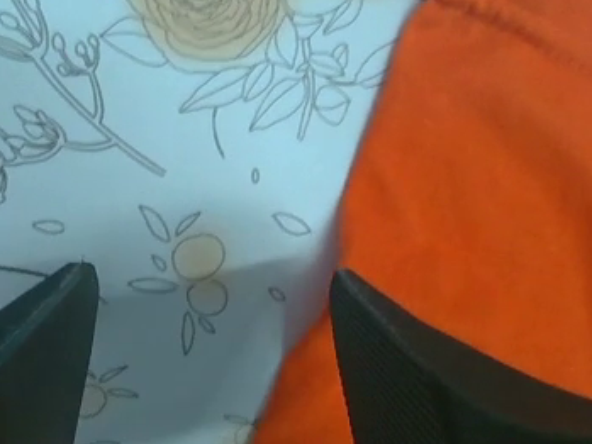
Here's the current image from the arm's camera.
<question>farther from camera: the surface at [380, 356] or the surface at [460, 0]?</question>
<answer>Looks like the surface at [460, 0].</answer>
<question>farther from camera: the surface at [372, 278] or the surface at [17, 117]?</question>
<answer>Looks like the surface at [372, 278].</answer>
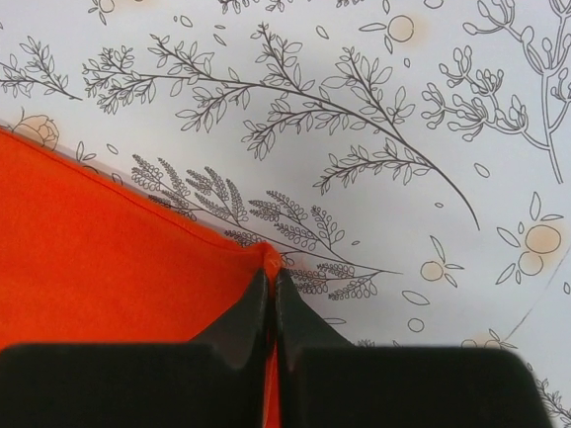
<question>farther from camera: the surface at [292, 321] or the surface at [8, 213]?</question>
<answer>Looks like the surface at [8, 213].</answer>
<question>farther from camera: the surface at [243, 299] or the surface at [347, 169]?</question>
<answer>Looks like the surface at [347, 169].</answer>
